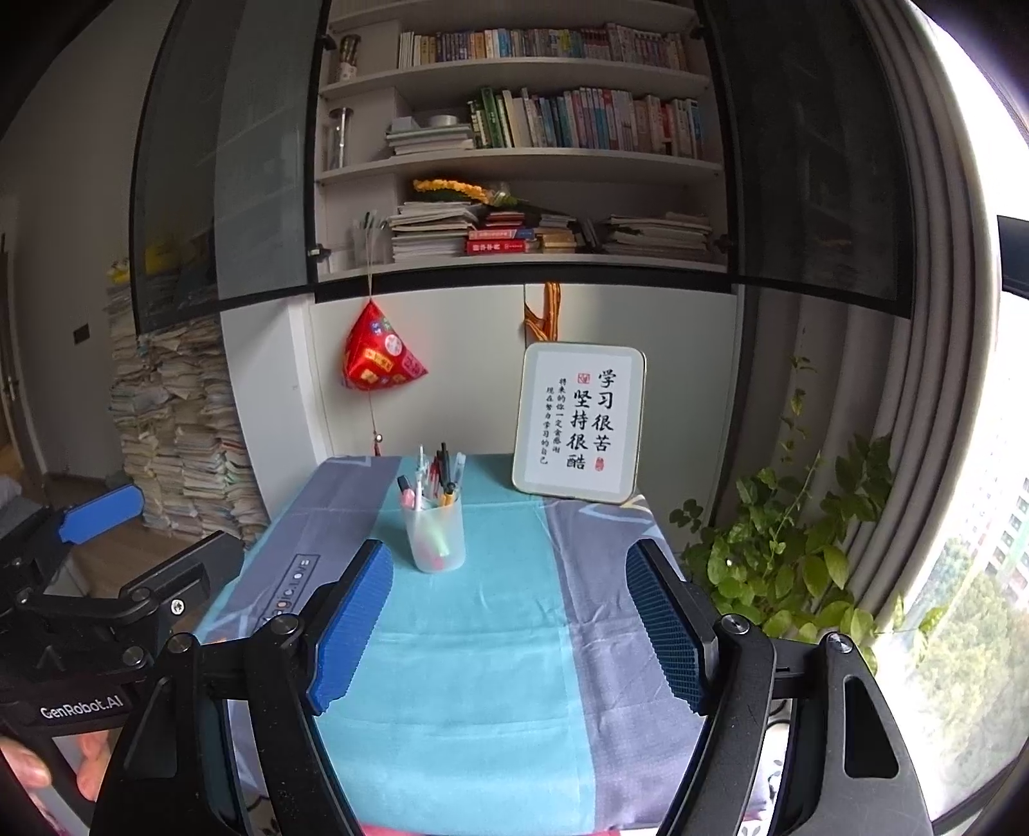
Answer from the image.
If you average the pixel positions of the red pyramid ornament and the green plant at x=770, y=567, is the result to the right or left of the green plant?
Left.
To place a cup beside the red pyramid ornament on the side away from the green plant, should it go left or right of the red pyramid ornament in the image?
Left.
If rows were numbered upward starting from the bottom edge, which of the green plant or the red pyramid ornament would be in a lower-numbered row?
The green plant.
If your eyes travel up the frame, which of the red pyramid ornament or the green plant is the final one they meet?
The red pyramid ornament.
